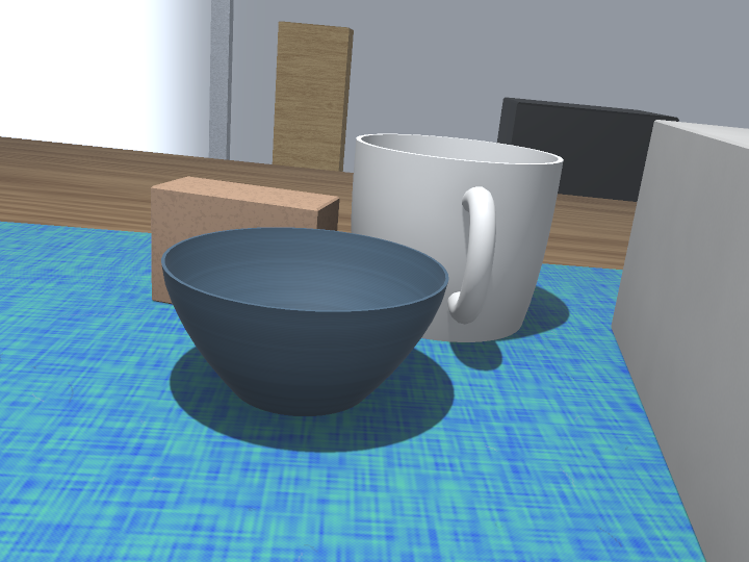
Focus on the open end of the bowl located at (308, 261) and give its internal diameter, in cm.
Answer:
roughly 9.4 centimeters
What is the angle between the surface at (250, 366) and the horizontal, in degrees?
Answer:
roughly 62°
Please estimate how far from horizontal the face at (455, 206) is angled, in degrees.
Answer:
roughly 89°
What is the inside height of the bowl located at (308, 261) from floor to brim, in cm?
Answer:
roughly 4.0 centimeters
